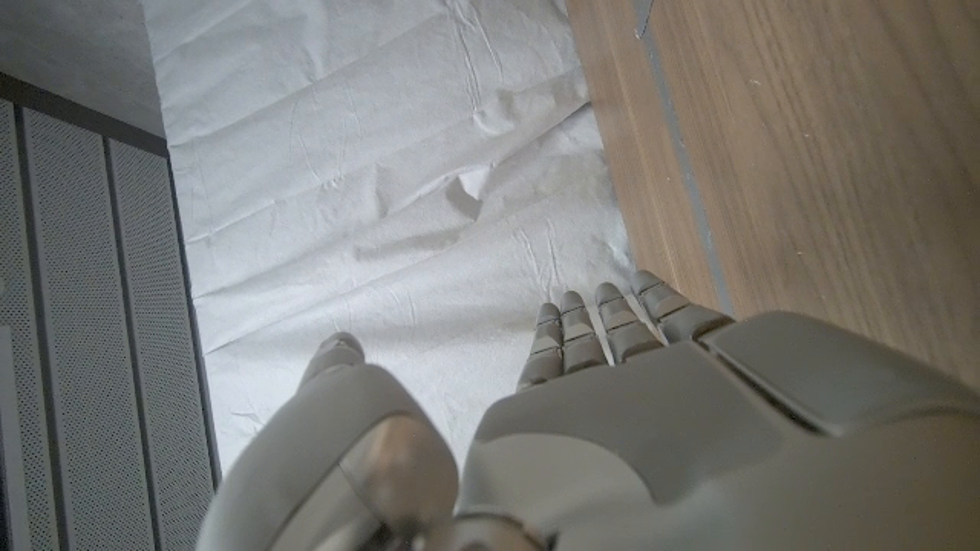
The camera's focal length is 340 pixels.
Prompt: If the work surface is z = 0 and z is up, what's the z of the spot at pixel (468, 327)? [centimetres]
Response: Roughly 28.8 centimeters

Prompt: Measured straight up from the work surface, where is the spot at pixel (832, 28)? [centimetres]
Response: Roughly 0.0 centimeters

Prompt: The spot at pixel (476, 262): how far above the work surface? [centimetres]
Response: Roughly 25.2 centimeters

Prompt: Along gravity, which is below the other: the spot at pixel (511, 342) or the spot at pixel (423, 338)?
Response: The spot at pixel (511, 342)

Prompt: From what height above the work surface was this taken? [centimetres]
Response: Roughly 11.6 centimeters

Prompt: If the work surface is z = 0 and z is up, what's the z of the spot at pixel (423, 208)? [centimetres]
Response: Roughly 31.9 centimeters

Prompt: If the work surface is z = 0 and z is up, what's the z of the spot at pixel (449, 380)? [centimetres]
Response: Roughly 33.8 centimeters

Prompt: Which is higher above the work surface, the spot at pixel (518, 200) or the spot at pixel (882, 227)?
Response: The spot at pixel (518, 200)

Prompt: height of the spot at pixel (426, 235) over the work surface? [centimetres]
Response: Roughly 32.1 centimeters

